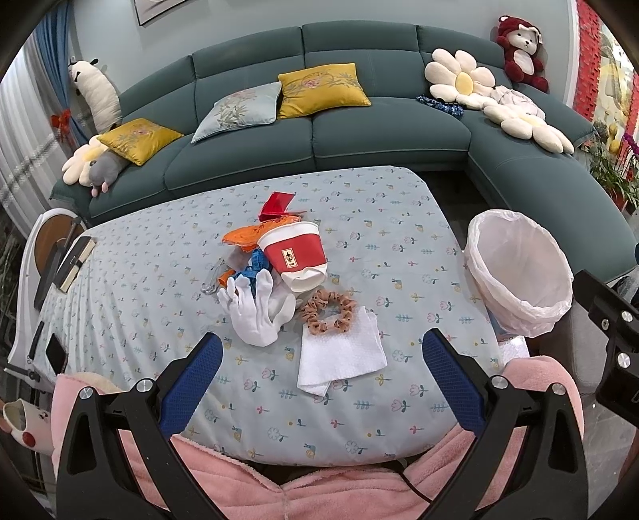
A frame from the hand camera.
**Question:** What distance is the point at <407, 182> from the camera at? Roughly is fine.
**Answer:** About 53 cm.

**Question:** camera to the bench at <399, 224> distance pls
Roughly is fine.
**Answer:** About 45 cm.

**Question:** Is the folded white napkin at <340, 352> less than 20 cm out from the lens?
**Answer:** No.

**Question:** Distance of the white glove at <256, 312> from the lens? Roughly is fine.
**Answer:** About 31 cm.

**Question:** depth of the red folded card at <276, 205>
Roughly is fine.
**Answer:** About 46 cm.

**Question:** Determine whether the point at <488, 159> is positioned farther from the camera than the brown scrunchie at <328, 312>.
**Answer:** Yes.

